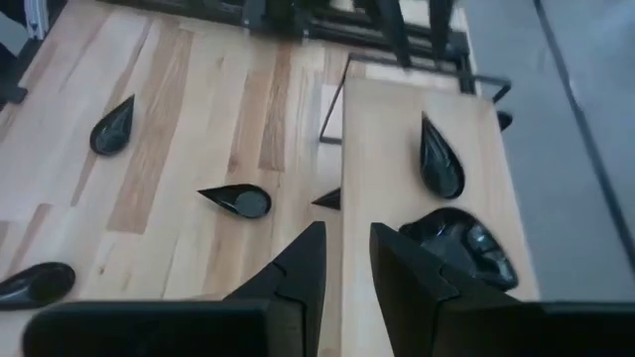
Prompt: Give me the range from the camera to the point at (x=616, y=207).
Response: 66.7 in

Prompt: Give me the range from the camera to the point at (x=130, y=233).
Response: 16.1 in

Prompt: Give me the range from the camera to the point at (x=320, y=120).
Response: 21.2 in

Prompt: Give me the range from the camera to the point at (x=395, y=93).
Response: 15.4 in

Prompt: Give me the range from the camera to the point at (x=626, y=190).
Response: 69.2 in

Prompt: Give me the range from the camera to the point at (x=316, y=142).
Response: 20.4 in

